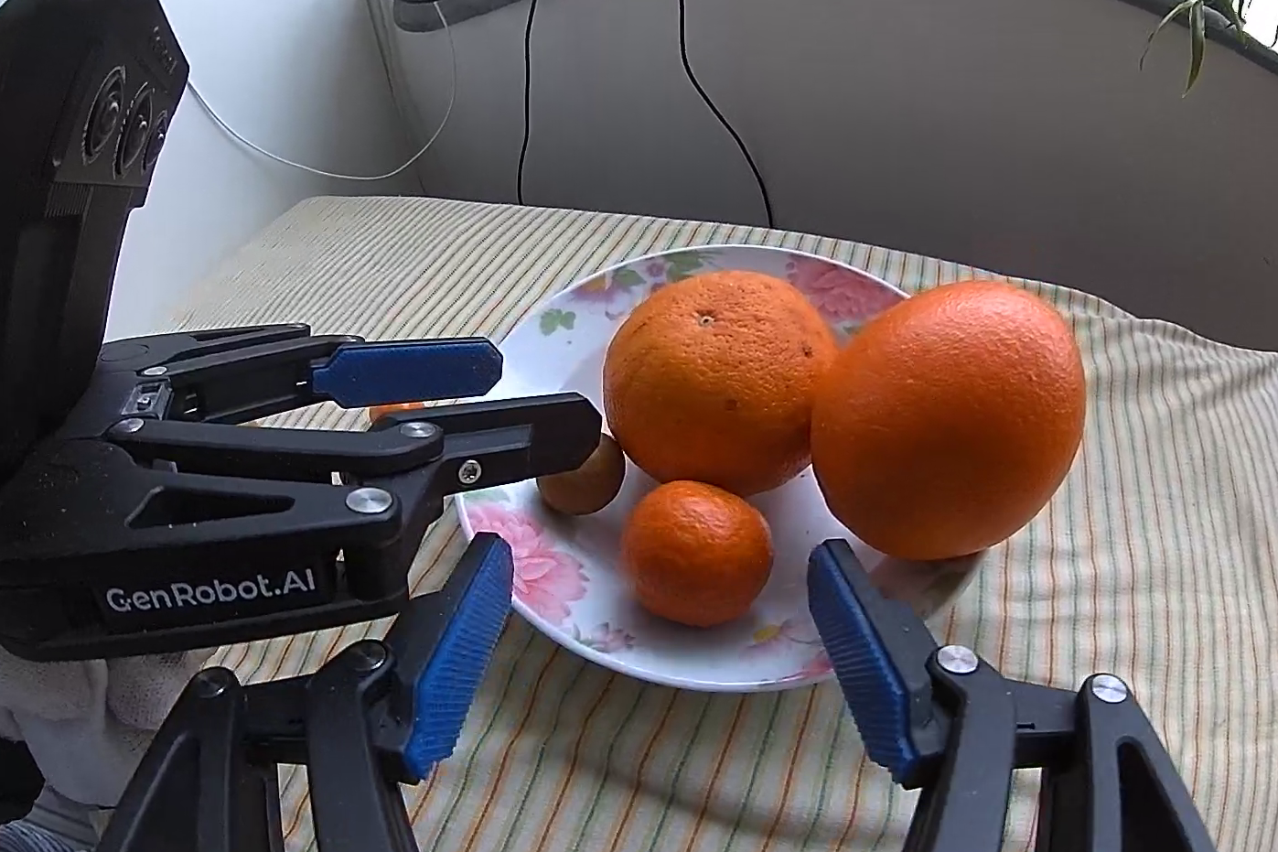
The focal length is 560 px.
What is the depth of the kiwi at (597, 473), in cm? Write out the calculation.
True size ≈ 2.7 cm
Endpoints: (550, 507), (624, 456)
Apparent size = √((624 - 550)² + (507 - 456)²) = 90 px
Distance = focal length × true size / apparent size = 560 × 2.7 / 90 = 16.8 cm
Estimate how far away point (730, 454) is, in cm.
14.8
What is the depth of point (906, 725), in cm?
6.3
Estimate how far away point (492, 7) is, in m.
0.405
